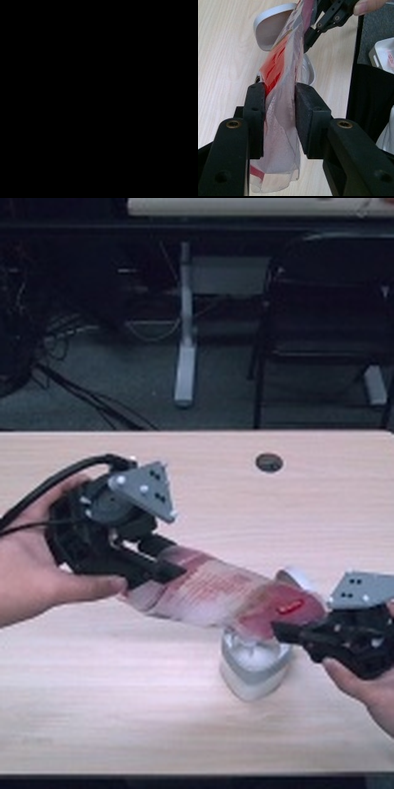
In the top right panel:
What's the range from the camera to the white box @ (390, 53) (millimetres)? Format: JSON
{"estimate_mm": 1043}
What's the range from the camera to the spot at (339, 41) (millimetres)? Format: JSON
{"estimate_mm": 424}
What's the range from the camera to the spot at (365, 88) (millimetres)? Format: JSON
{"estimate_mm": 476}
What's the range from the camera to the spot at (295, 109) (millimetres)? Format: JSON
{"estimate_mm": 109}
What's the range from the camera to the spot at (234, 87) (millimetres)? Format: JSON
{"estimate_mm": 381}
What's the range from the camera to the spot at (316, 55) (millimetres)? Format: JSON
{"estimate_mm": 412}
